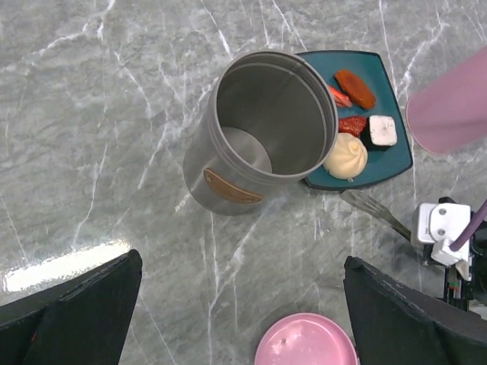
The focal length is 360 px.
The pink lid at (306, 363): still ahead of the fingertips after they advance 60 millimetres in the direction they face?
no

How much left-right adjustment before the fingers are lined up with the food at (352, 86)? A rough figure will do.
130 millimetres to the right

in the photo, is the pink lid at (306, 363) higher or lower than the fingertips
lower

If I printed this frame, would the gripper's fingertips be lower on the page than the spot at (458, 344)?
no

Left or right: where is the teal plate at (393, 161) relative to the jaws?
right

